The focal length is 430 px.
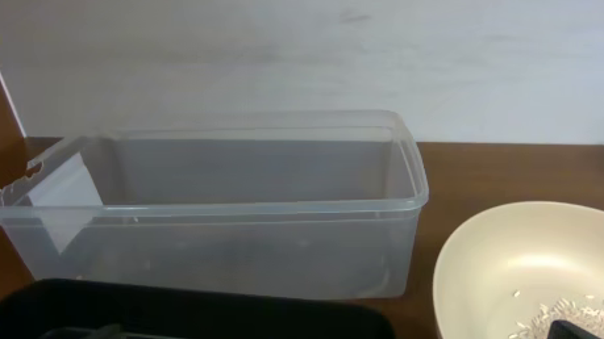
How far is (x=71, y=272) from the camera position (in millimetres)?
334

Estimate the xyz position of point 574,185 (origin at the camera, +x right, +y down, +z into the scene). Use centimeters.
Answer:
(31.7, 1.9, 46.8)

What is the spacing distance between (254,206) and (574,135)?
1.640 feet

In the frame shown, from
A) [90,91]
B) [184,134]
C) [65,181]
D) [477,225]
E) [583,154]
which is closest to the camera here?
[477,225]

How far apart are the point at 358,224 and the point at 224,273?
109mm

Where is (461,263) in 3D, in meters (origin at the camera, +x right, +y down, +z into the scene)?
(0.107, 0.063, 0.276)

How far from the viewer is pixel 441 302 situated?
0.243 m

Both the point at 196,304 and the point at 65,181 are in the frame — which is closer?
the point at 196,304

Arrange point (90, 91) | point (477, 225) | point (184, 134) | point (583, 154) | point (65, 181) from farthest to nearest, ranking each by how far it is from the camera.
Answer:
1. point (90, 91)
2. point (583, 154)
3. point (184, 134)
4. point (65, 181)
5. point (477, 225)

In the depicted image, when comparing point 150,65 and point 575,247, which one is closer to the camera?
point 575,247

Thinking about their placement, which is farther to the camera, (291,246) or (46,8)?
(46,8)

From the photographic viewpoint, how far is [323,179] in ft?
1.547

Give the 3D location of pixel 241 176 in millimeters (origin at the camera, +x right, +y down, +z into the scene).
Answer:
(-65, 9, 479)

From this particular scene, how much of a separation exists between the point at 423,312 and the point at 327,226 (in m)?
0.108

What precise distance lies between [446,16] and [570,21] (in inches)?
5.90

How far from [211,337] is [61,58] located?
504 mm

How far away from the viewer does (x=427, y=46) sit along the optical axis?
0.543 m

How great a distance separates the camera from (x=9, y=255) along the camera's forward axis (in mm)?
421

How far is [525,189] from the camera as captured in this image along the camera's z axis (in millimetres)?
469

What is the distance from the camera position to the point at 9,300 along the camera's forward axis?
0.299 m

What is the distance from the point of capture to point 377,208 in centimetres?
27.7

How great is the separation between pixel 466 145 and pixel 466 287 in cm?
35.1

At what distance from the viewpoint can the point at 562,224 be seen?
0.962ft
